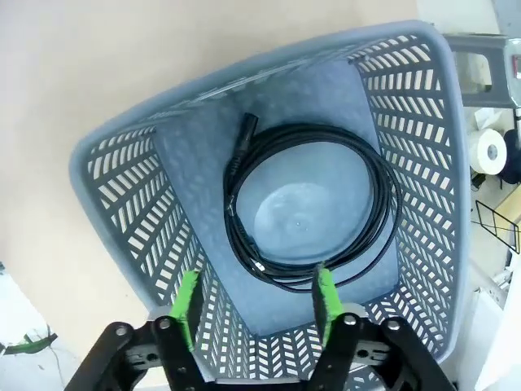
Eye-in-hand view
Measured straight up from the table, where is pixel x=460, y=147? It's 12.1 cm up.
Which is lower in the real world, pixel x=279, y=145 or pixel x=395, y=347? It's pixel x=279, y=145.
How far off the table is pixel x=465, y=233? Its height is 11.9 cm.
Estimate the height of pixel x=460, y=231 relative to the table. It's 11.8 cm up.
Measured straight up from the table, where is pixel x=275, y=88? Its height is 0.0 cm.
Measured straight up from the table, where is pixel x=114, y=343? It's 20.0 cm up.
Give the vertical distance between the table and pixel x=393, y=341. Its height is 20.3 cm.
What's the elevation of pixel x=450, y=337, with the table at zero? It's 11.6 cm up.
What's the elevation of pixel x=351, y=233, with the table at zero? Its height is 0.0 cm.
